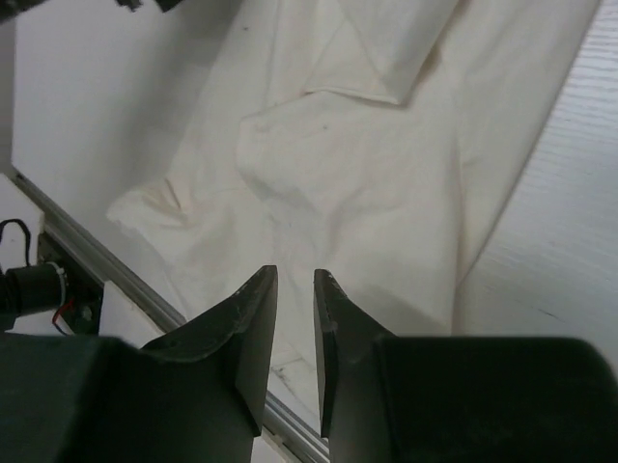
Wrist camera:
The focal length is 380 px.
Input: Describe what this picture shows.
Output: A crumpled cream-colored cloth lies on a pale surface, with the two dark fingers of a gripper in the foreground and some dark equipment with wires at the left edge.
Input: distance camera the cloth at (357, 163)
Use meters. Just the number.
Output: 0.203
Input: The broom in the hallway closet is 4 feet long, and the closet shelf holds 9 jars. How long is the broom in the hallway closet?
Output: The broom is 4 feet long.
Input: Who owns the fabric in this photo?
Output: I can't tell from the photo who owns it.
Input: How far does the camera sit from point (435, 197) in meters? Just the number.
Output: 0.187
